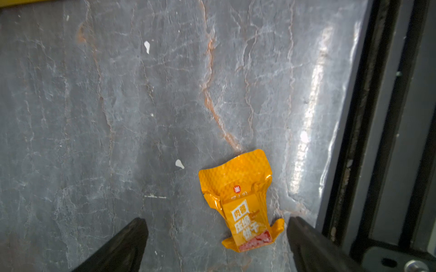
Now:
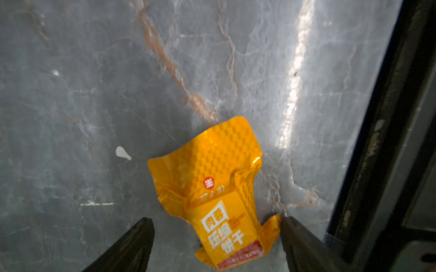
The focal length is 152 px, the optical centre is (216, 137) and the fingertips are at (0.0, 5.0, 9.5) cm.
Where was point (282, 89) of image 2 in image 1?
[280, 135]
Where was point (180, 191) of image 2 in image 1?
[217, 193]
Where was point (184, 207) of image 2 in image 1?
[221, 202]
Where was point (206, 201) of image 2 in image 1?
[235, 199]
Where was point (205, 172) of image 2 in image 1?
[235, 182]
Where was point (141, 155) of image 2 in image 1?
[190, 166]
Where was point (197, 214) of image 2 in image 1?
[229, 207]
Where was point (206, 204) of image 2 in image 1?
[235, 201]
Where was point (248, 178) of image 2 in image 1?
[263, 188]
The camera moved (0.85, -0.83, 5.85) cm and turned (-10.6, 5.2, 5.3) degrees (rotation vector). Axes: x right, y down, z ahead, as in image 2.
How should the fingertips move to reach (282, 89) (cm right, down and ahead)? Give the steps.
Match in image 1: (280, 135)
Lens distortion: small
With the camera's turn undone = (280, 135) rotated by (10.6, -5.2, -5.3) degrees = (264, 102)
Shift in x = 264 − 282 = -18 px
Pixels from centre = 264 − 216 = 48 px
Depth = (focal length × move right − pixels from centre × move ahead) / shift = (152 × 0.85 − 48 × 5.85) / (-18) = (129.2 − 280.8) / (-18) = -151.6 / (-18) = 8.4 cm
Right of the camera ≈ 3.7 cm
Down from the camera ≈ -2.5 cm
From the fingertips = (right, down, depth) − fingertips = (3.7, -2.5, 8.4) − (0.0, 5.0, 9.5) = (3.7, -7.5, -1.1) cm
If I closed now, would that point be between the fingertips? no
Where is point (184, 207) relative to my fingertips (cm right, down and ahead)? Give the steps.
Match in image 1: (221, 202)
Lens distortion: small
With the camera's turn undone = (221, 202) rotated by (10.6, -5.2, -5.3) degrees = (212, 171)
Shift in y = 171 − 207 = -36 px
Pixels from centre = 171 − 137 = 34 px
Depth = (focal length × move down − pixels from centre × move ahead) / shift = (152 × (-0.83) − 34 × 5.85) / (-36) = (-126.16 − 198.9) / (-36) = -325.06 / (-36) = 9.0 cm
Right of the camera ≈ -1.9 cm
Down from the camera ≈ 3.9 cm
From the fingertips = (right, down, depth) − fingertips = (-1.9, 3.9, 9.0) − (0.0, 5.0, 9.5) = (-1.9, -1.1, -0.5) cm
If I closed now, would that point be between the fingertips? maybe
